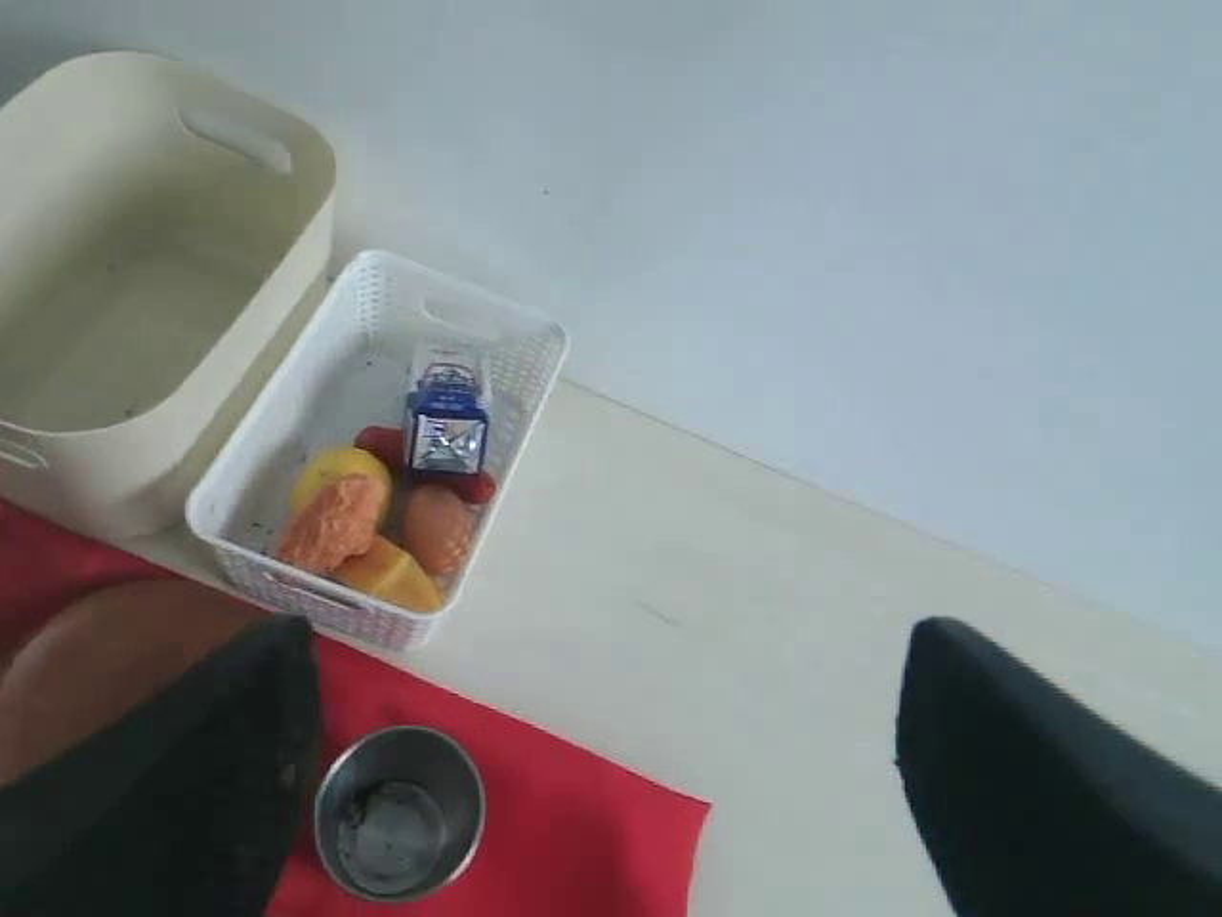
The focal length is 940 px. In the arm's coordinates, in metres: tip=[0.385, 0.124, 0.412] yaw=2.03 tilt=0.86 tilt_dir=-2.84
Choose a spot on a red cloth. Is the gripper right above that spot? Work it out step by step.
Red cloth: pixel (587, 839)
Spot straight below the gripper: (440, 864)
Gap right in the image ~ 0.077 m
Gap up in the image ~ 0.014 m
Image right, in the arm's axes = (cos(yaw), sin(yaw)) = (cos(2.03), sin(2.03)) = (-0.443, 0.896)
Image up, in the arm's axes = (-sin(yaw), cos(yaw)) = (-0.896, -0.443)
Move = gap right * image right + gap up * image up = 0.077 * (-0.443, 0.896) + 0.014 * (-0.896, -0.443) = (-0.047, 0.063) m
New position = tip + move = (0.385, 0.124) + (-0.047, 0.063) = (0.338, 0.187) m
Distance to move = sqrt((-0.047)**2 + 0.063**2) = 0.079 m
Lined up (within 0.02 m)? 0.079 >= 0.02, so no
